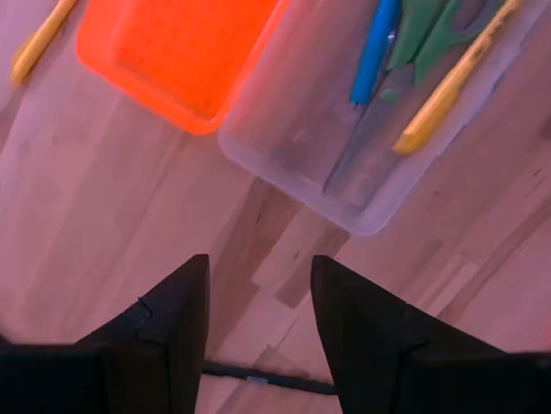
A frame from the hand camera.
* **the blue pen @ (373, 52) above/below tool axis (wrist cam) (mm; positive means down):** -71
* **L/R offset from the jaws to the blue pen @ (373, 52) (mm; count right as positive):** 87
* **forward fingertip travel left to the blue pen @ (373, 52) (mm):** 182
